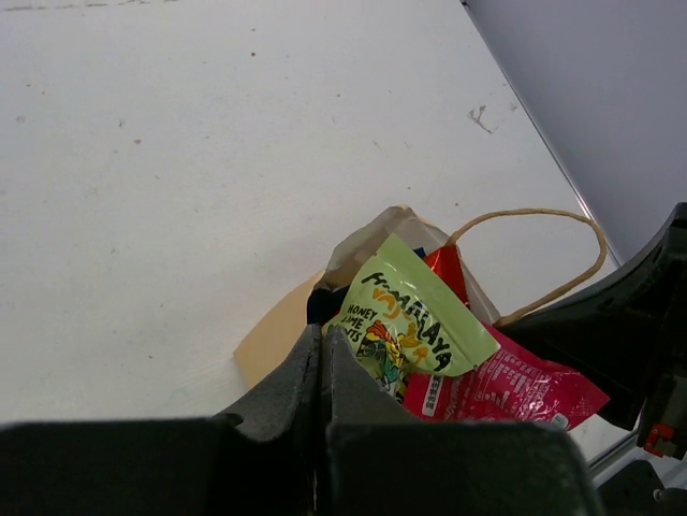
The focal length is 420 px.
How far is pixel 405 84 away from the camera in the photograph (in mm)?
577

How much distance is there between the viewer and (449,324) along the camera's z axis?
22.8cm

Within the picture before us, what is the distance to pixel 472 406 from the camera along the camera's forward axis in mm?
226

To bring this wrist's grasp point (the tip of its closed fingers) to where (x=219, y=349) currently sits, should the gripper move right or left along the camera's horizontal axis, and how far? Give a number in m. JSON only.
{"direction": "left", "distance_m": 0.114}

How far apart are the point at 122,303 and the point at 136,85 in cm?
25.1

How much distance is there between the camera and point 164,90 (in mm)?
469

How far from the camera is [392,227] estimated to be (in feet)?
0.84

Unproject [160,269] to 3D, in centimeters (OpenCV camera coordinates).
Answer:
(-18.2, 0.8, 40.0)

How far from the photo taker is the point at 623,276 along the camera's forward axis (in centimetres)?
19.8

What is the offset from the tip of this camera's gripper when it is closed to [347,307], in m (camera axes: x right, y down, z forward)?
(0.006, 0.002, 0.087)

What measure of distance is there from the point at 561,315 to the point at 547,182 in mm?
436

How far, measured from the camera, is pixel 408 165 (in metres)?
0.53

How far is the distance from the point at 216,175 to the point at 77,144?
0.453 feet

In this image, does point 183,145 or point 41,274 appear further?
point 183,145

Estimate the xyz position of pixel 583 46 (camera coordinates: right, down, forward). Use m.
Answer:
(0.330, -0.304, 0.587)

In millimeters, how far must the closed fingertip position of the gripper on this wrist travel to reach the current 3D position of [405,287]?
97

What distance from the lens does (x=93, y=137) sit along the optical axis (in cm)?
42.7

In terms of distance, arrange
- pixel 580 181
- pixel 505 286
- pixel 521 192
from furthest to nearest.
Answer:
pixel 580 181
pixel 521 192
pixel 505 286

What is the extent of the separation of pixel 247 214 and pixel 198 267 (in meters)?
0.08

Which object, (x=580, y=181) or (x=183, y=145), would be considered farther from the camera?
(x=580, y=181)

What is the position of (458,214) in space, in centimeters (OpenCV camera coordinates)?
(13.5, -5.9, 52.3)

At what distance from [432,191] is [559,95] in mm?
299

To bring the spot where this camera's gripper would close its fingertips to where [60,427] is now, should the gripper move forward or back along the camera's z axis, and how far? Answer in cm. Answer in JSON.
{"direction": "back", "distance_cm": 11.5}

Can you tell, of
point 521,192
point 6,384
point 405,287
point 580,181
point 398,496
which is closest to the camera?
point 398,496

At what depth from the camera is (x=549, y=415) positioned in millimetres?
209

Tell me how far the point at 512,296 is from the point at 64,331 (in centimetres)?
46.5
